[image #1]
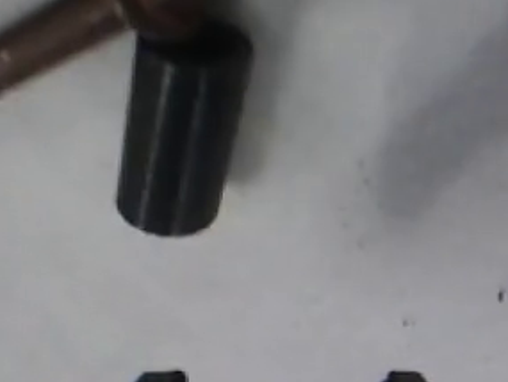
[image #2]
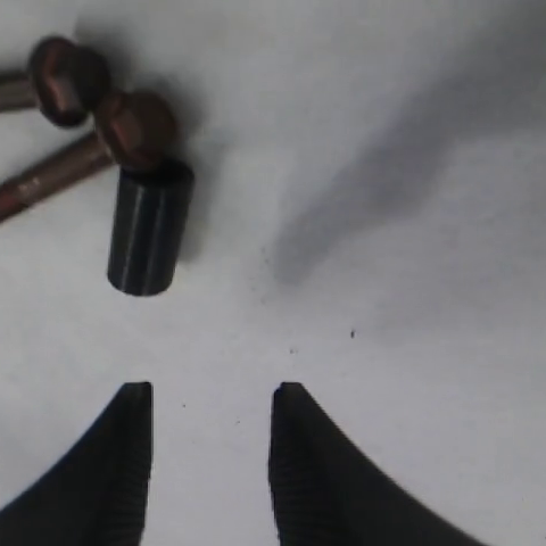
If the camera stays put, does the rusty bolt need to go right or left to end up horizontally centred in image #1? right
